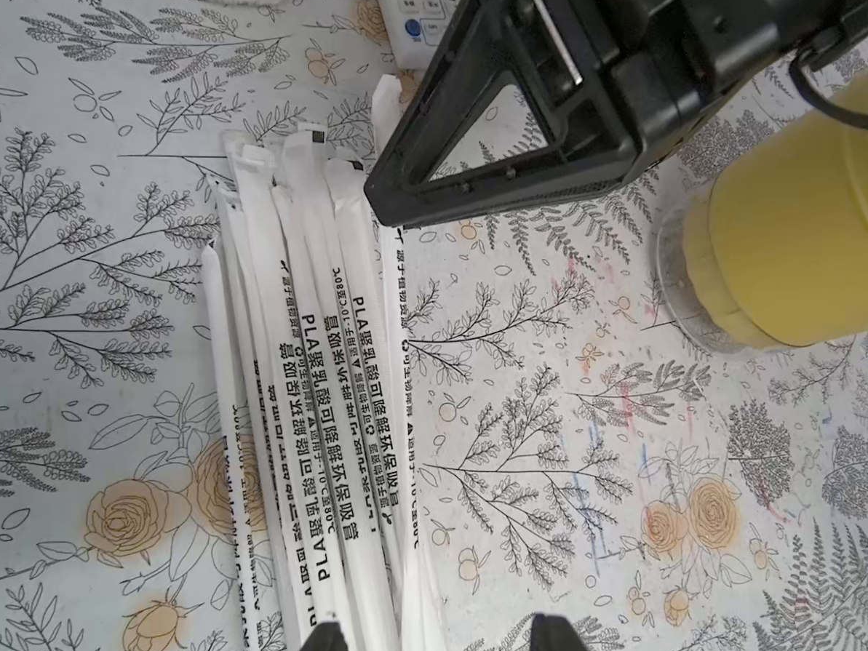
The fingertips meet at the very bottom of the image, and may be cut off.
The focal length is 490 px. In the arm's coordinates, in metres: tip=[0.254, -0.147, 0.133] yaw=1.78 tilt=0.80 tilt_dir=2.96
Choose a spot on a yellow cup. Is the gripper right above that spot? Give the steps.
Yellow cup: pixel (850, 232)
Going straight down, the gripper lands at: (332, 567)
Gap right in the image ≈ 0.194 m
Gap up in the image ≈ 0.125 m
Image right, in the arm's axes = (cos(yaw), sin(yaw)) = (cos(1.78), sin(1.78)) = (-0.208, 0.978)
Image up, in the arm's axes = (-sin(yaw), cos(yaw)) = (-0.978, -0.208)
Move = gap right × image right + gap up × image up = 0.194 × (-0.208, 0.978) + 0.125 × (-0.978, -0.208) = (-0.163, 0.164) m
Target = tip + move = (0.254, -0.147) + (-0.163, 0.164) = (0.091, 0.017) m
Length of the move = √((-0.163)² + 0.164²) = 0.231 m
Lined up (within 0.02 m)? 0.231 ≥ 0.02, so no
